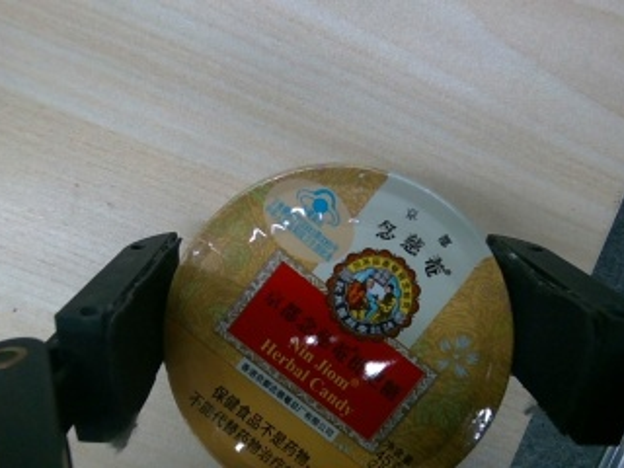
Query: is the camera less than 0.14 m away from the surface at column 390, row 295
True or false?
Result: true
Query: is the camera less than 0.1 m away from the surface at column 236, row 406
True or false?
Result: true
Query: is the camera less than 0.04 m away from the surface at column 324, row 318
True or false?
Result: false
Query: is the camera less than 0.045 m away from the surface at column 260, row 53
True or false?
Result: false
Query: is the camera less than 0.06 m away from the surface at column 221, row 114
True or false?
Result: false
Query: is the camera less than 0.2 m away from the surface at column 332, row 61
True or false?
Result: true
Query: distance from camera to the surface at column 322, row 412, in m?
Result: roughly 0.073 m
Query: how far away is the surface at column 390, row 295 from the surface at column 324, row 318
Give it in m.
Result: roughly 0.012 m
